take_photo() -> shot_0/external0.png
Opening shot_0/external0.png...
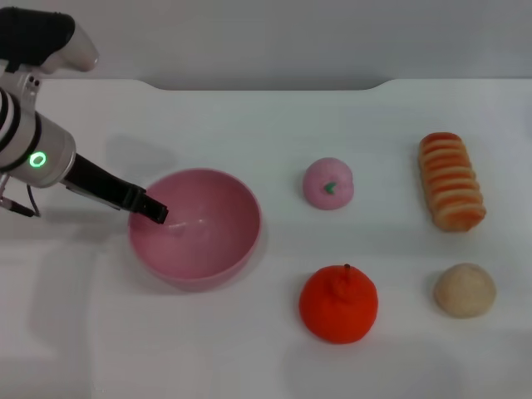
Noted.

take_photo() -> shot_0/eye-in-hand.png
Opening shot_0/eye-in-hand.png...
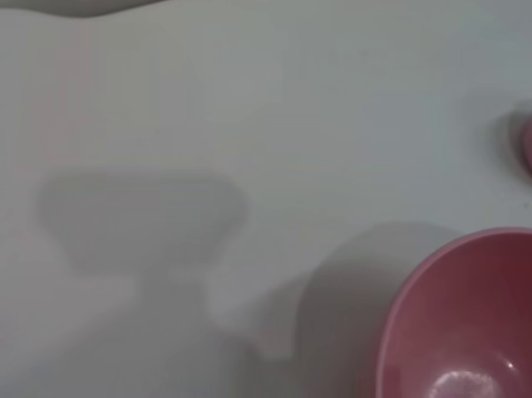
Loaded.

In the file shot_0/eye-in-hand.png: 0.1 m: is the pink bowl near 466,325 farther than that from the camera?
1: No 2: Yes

2

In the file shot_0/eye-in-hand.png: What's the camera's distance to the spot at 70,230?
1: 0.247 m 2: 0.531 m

1

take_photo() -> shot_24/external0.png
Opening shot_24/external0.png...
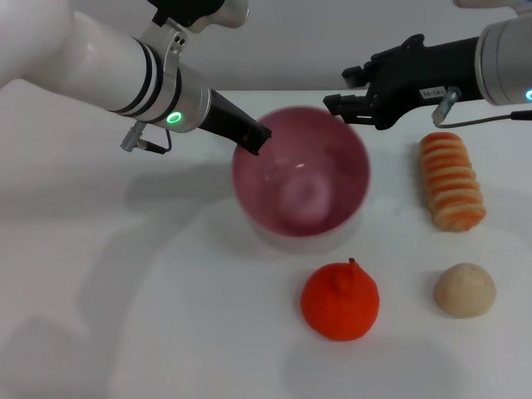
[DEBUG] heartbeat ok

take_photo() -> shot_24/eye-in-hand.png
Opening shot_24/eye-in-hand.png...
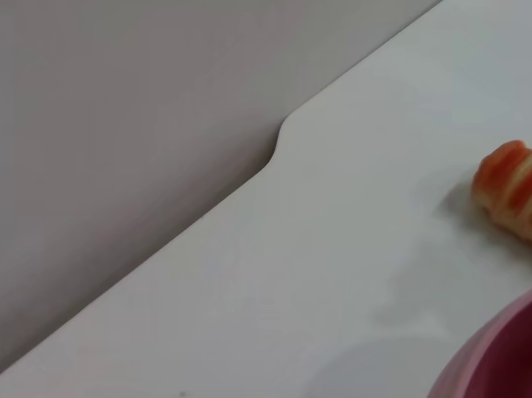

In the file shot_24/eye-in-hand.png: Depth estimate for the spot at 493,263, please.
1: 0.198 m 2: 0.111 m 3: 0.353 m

3

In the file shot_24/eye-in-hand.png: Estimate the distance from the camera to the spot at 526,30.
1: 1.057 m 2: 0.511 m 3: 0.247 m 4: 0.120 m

2

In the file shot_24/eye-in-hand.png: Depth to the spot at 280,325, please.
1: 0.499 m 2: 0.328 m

2

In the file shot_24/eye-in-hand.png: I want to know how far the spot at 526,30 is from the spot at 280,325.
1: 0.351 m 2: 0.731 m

1

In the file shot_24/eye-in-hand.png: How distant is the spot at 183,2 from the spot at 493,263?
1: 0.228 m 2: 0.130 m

1

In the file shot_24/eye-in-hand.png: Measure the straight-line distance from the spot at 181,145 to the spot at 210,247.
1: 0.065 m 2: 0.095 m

1

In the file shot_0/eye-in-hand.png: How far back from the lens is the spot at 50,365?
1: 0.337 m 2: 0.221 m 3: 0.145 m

2

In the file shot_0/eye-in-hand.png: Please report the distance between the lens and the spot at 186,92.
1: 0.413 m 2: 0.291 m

2

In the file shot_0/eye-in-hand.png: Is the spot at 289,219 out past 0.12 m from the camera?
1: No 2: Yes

2

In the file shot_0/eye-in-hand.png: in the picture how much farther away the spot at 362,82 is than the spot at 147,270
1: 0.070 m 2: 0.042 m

1

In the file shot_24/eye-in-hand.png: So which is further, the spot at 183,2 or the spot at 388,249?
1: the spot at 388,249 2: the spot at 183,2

1

